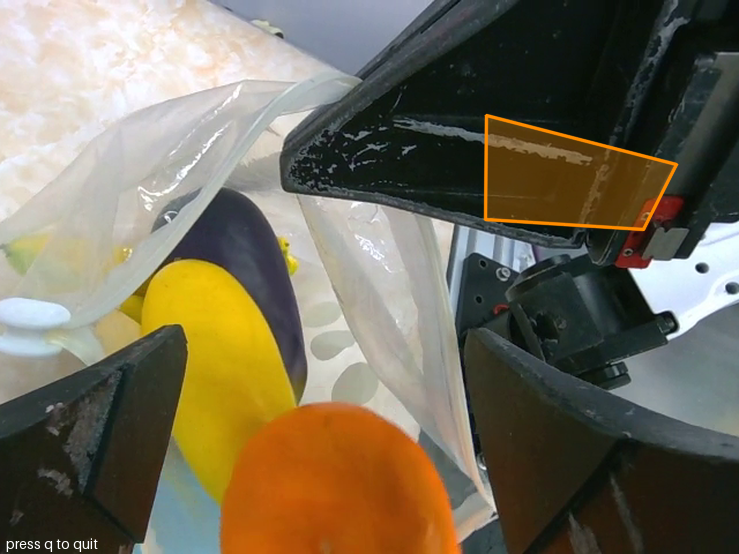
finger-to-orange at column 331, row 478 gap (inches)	1.7
